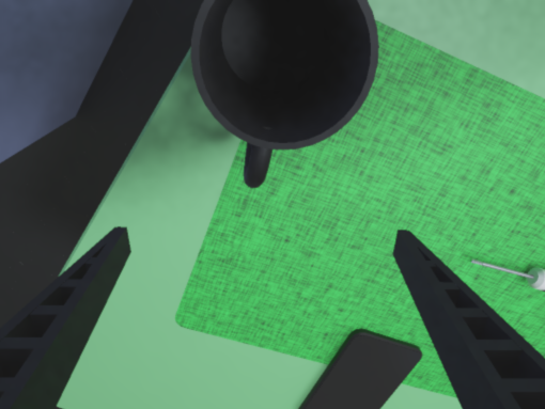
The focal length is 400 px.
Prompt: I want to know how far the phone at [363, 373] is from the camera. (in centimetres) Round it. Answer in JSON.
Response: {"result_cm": 38}

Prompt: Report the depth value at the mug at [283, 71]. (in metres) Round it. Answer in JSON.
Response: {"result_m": 0.25}

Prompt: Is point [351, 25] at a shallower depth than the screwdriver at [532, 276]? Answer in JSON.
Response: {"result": true}

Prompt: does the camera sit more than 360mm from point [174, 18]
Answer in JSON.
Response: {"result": true}

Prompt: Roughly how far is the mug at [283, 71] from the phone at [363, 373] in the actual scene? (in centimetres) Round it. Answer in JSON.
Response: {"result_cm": 29}

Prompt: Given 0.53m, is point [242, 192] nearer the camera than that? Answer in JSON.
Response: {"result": true}

